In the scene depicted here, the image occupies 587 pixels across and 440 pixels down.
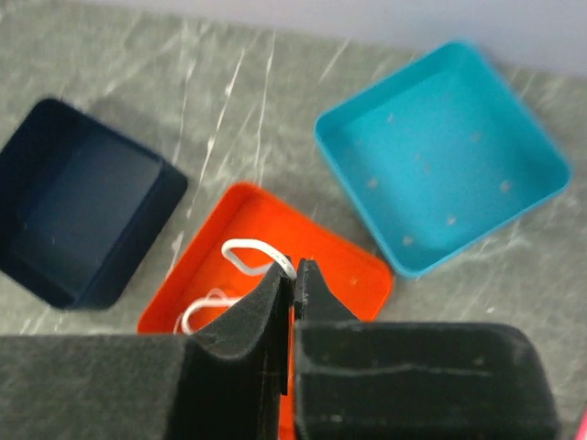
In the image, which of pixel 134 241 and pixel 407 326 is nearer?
pixel 407 326

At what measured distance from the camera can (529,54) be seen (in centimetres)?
41.2

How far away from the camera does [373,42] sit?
18.30 inches

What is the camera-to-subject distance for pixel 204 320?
0.42 metres

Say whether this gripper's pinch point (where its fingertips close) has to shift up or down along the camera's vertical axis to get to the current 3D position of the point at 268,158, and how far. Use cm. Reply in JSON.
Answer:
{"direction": "up", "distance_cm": 8.9}

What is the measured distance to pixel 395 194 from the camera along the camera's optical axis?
0.42 metres

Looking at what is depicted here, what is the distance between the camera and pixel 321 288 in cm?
11.0

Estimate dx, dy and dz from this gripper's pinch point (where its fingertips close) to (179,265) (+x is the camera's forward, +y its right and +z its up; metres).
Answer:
(0.237, -0.111, -0.025)

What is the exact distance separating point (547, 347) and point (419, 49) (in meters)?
0.34

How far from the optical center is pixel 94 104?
512mm

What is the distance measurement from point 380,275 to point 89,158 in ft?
1.22

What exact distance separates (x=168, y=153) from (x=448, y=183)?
1.057 feet

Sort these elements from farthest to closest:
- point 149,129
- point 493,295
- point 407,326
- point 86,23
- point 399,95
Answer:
1. point 86,23
2. point 149,129
3. point 399,95
4. point 493,295
5. point 407,326

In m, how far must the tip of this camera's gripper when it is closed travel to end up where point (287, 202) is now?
0.29

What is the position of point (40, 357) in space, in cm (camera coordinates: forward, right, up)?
(3.4, -2.1, -1.1)

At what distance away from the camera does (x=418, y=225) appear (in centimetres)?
40.8

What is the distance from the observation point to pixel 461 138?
0.42 metres

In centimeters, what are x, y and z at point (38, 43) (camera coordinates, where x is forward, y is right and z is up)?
(54.9, -34.5, 23.9)

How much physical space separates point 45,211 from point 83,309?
153 mm

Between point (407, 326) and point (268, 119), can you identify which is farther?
point (268, 119)

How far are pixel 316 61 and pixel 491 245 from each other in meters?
0.29

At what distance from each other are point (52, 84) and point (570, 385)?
2.244 ft

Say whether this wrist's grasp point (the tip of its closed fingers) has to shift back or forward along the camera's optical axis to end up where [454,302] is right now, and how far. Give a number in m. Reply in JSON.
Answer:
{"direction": "forward", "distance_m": 0.239}

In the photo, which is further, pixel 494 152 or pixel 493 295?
pixel 494 152

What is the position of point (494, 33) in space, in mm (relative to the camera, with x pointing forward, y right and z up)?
(399, 209, 194)

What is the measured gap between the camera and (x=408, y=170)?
42.3cm

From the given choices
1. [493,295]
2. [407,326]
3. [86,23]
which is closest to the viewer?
[407,326]
